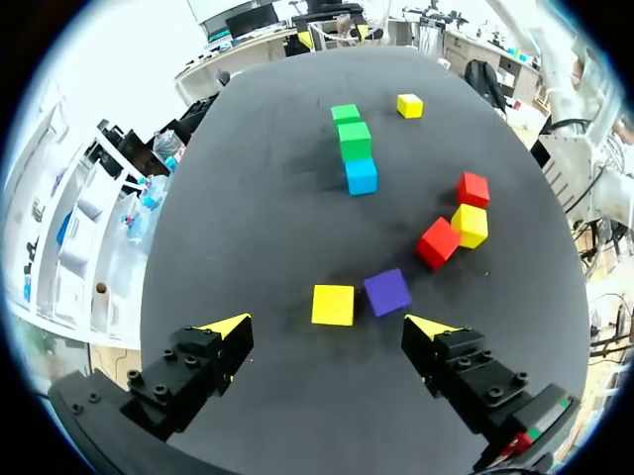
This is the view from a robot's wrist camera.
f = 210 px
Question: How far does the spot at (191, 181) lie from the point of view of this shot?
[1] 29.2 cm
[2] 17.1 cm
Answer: 1

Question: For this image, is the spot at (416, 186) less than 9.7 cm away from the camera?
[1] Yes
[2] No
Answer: 2

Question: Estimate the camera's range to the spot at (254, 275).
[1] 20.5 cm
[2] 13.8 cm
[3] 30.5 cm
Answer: 1

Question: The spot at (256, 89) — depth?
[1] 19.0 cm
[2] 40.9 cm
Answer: 2

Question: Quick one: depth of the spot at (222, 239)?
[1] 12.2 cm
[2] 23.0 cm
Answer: 2

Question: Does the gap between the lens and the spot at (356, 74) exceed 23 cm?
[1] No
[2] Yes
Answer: 2

